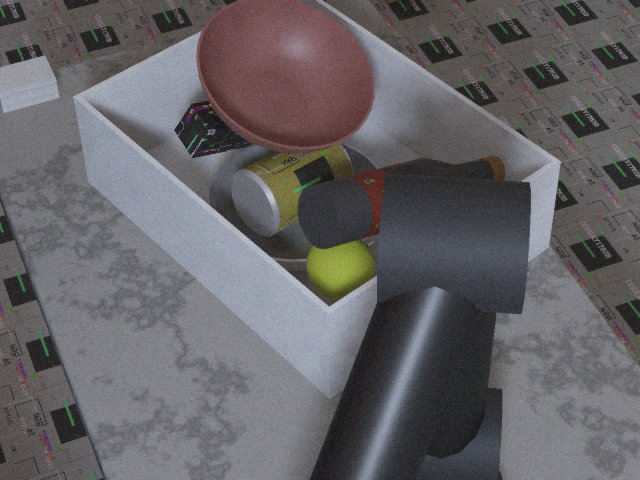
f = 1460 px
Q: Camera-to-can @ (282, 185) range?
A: About 1.45 m.
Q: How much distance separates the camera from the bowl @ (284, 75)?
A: About 1.54 m.
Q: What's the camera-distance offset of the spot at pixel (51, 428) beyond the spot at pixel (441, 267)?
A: About 1.37 m.
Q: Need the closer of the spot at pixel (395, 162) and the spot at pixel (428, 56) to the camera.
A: The spot at pixel (395, 162).
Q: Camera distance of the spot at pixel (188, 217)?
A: About 1.42 m.
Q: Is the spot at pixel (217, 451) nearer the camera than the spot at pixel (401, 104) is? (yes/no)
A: Yes.
